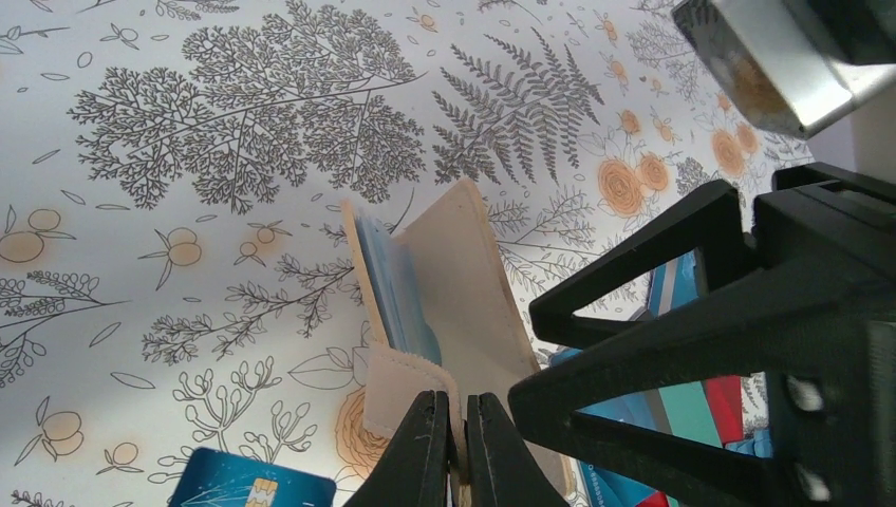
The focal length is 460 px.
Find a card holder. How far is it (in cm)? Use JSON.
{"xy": [471, 314], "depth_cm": 15.1}
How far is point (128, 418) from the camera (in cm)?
15.2
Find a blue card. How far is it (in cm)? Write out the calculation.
Location: (225, 481)
Opposite edges: (182, 477), (323, 477)
Size in the image = 323 - 182 = 141 px
Physical size ≈ 4.8 cm
Depth = focal length × physical size / size in the image = 460 × 4.8 / 141 = 15.7 cm
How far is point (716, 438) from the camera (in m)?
0.276
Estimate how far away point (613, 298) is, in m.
0.272
